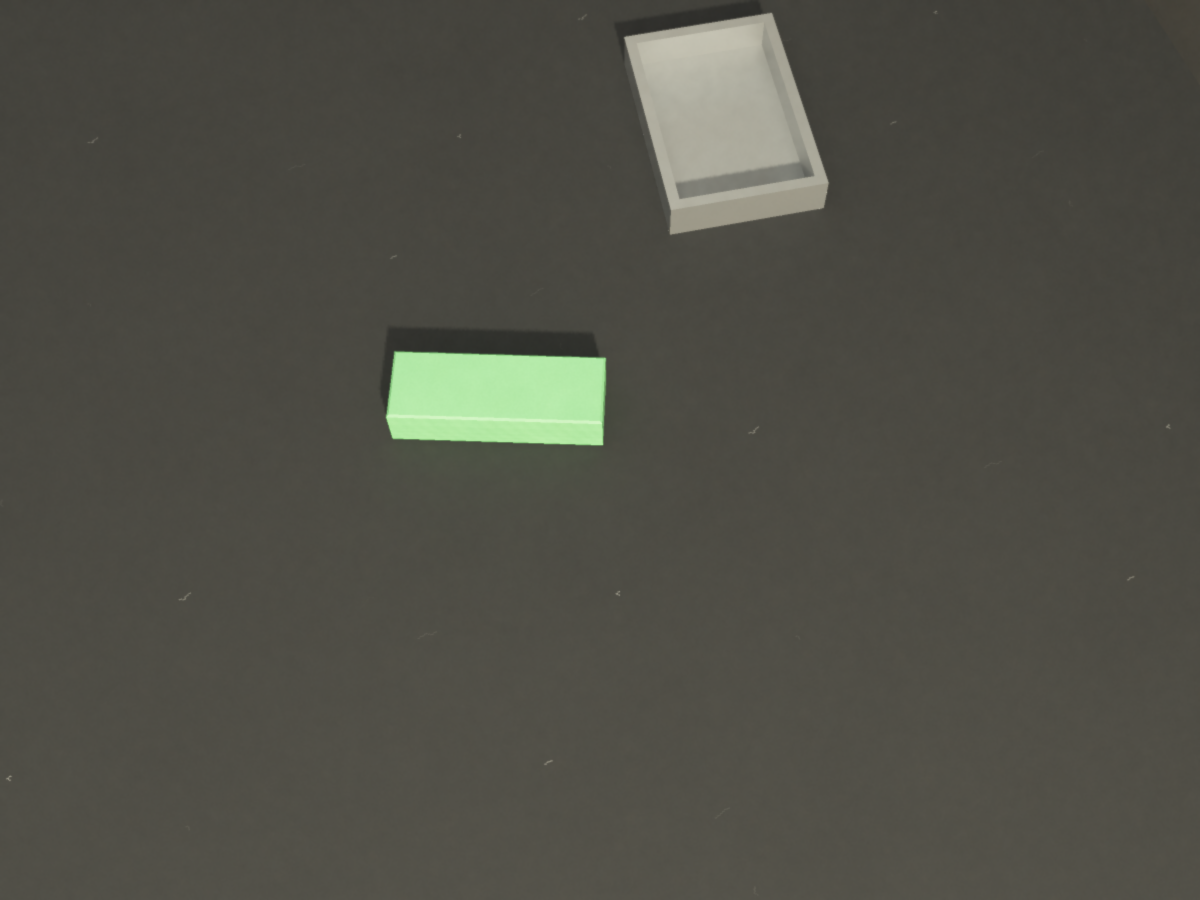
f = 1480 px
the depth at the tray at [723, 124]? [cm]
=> Approx. 62.9 cm.
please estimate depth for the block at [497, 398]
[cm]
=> Approx. 55.2 cm.
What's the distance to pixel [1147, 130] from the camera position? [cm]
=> Approx. 62.8 cm.
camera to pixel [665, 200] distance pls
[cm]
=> Approx. 60.2 cm.
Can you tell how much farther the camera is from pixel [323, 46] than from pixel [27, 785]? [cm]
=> Approx. 14.9 cm.
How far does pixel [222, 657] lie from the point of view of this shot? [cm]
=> Approx. 52.7 cm.
